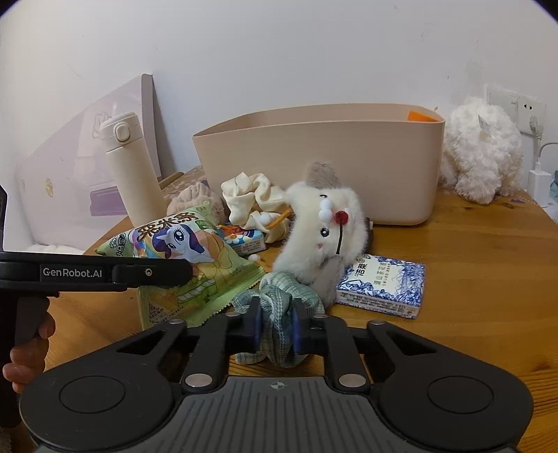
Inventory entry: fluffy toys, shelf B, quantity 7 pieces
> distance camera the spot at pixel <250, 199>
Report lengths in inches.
That's 10.0 inches.
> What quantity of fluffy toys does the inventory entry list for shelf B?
The entry lists 7 pieces.
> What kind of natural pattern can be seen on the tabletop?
The tabletop shows a wood grain pattern.
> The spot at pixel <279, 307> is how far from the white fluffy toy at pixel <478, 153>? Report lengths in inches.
It's about 12.8 inches.
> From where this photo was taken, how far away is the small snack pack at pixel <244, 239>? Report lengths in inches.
Roughly 10.2 inches from the viewpoint.
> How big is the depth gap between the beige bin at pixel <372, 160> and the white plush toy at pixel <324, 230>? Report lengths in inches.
Estimated 1.6 inches.
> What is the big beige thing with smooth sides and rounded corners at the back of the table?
It is a large bin or open container.
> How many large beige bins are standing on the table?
One
